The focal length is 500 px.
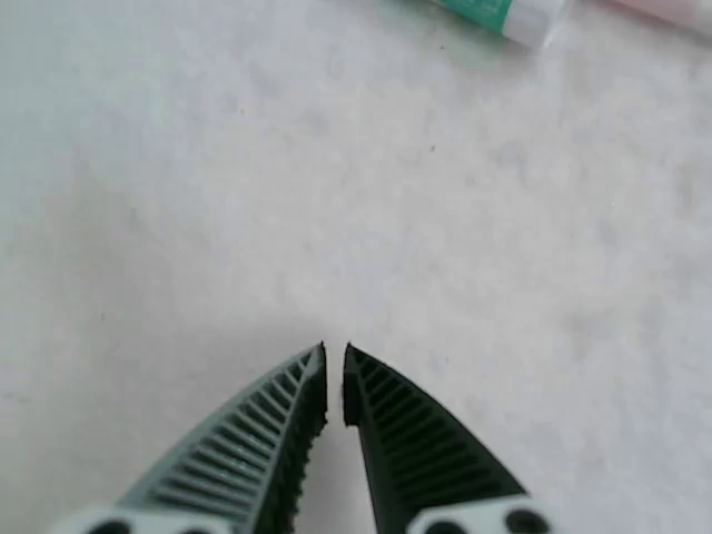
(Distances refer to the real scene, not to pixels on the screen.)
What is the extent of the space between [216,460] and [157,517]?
1.5cm

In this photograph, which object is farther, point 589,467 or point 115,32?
point 115,32

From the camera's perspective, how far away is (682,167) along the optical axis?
167 millimetres

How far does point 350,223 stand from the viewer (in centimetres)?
17.9

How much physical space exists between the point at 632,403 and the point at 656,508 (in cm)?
3.1

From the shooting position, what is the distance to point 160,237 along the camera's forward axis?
19.0 centimetres

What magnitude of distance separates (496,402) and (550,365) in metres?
0.02

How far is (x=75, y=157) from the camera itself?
0.20 metres

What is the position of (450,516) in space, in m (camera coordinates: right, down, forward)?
(0.015, 0.040, 0.080)

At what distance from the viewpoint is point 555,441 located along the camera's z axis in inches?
6.14

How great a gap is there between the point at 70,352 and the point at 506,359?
0.16 meters

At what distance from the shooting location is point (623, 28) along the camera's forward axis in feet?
0.58

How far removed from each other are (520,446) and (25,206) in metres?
0.21

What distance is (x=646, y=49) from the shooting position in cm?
17.5

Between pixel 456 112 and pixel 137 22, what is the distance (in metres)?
0.14

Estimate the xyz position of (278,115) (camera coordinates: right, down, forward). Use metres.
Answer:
(-0.030, -0.058, 0.192)

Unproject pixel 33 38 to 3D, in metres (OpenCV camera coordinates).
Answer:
(-0.140, -0.100, 0.218)

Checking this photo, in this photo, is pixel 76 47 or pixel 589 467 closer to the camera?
pixel 589 467

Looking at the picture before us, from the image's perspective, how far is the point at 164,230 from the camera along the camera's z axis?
0.19 metres

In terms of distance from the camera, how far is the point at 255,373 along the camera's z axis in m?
0.17
